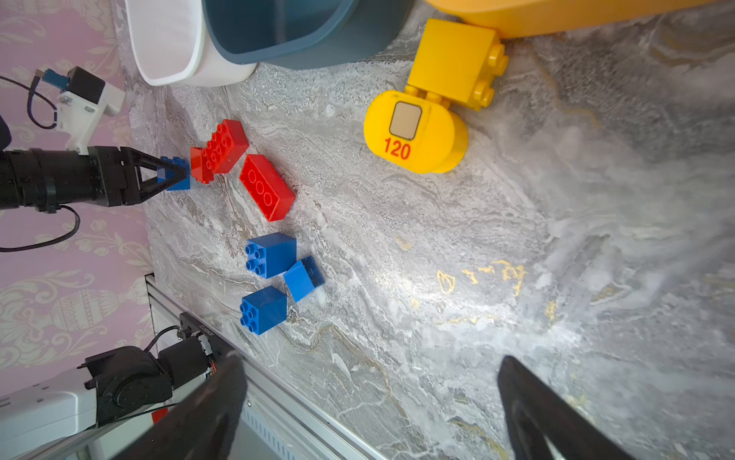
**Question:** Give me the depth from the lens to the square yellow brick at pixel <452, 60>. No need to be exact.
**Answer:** 5 in or so.

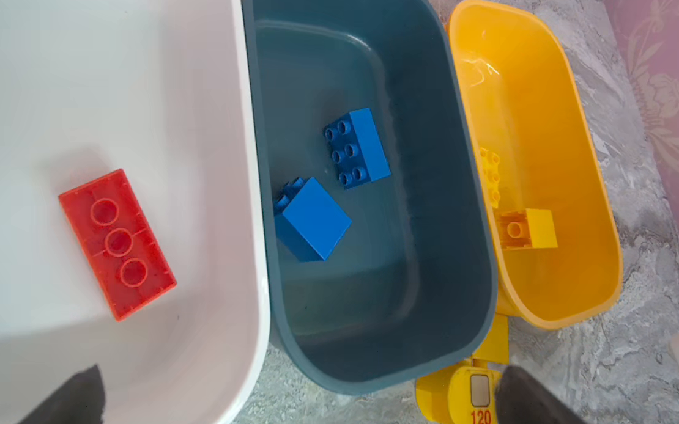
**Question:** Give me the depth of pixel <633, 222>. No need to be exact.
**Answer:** 22 in or so.

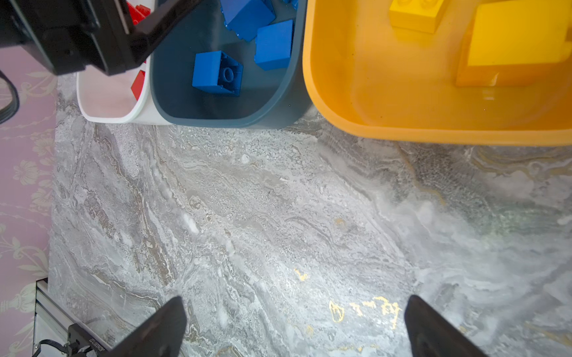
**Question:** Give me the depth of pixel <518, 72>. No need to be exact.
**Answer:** 5 in or so.

